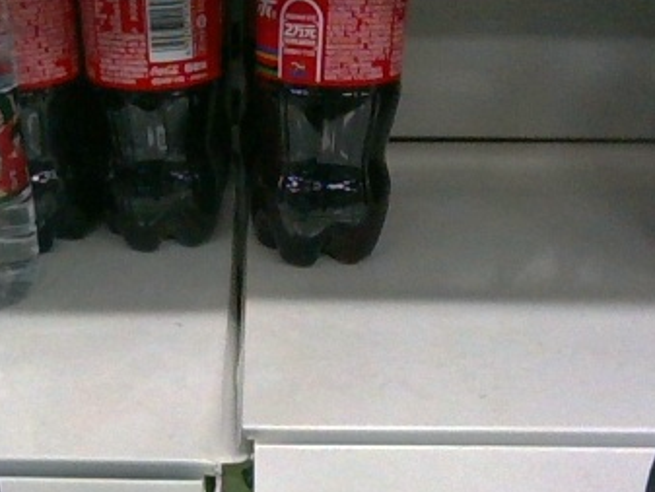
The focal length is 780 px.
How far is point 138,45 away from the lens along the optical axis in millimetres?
409

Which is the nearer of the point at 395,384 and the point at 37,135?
the point at 395,384

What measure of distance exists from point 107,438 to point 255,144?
0.194m

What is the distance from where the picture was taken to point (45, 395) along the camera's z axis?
33.3 cm

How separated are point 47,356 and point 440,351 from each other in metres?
0.186

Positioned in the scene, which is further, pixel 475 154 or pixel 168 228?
pixel 475 154

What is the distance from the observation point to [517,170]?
586mm

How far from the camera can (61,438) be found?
31.1 cm

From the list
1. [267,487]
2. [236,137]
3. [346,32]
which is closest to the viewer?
[267,487]

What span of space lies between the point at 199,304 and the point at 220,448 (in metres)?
0.110

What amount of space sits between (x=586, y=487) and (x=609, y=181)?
305mm

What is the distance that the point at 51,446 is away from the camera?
0.305 meters

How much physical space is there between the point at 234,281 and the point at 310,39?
0.136 meters

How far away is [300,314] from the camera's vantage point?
38.9 cm

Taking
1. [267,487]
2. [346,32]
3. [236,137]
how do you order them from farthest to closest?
[236,137]
[346,32]
[267,487]

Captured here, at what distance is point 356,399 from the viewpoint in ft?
1.075

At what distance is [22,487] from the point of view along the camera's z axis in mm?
306

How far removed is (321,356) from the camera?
1.167 ft

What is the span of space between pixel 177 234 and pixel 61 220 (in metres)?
0.070

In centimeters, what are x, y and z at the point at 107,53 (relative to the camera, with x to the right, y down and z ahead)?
(-11.7, -10.3, 41.3)

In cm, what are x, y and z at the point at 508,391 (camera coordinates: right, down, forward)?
(7.7, 6.4, 34.2)

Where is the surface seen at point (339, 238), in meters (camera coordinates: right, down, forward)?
(0.006, -0.004, 0.435)

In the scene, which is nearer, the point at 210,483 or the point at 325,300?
the point at 210,483
